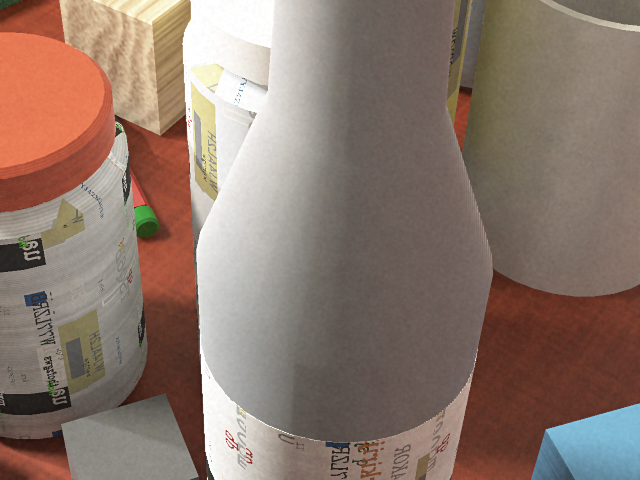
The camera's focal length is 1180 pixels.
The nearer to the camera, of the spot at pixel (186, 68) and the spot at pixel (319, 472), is the spot at pixel (319, 472).
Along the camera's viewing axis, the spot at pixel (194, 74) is 0.293 m out.
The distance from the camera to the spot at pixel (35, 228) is 0.303 m.
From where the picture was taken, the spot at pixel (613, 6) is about 0.428 m away.
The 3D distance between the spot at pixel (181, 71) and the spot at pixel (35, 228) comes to 0.178 m.
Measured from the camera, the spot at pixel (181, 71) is 0.468 m away.
